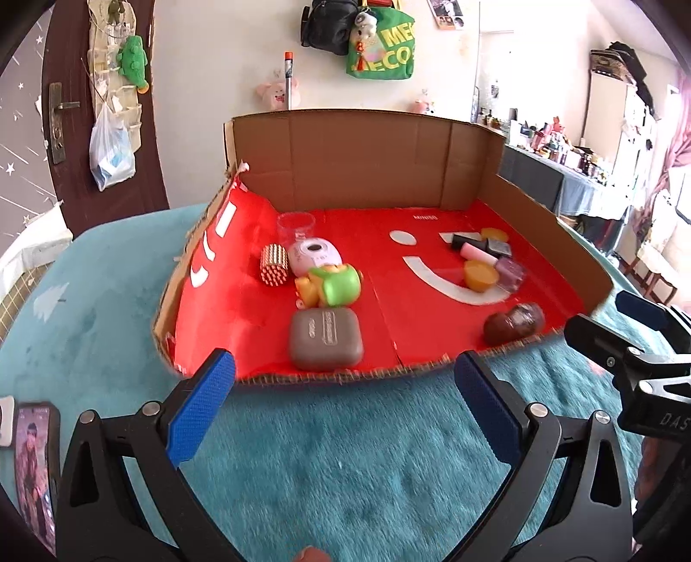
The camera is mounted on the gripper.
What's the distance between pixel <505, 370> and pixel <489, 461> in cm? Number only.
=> 7.8
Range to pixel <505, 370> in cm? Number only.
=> 17.2
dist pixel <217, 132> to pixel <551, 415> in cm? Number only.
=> 145.3
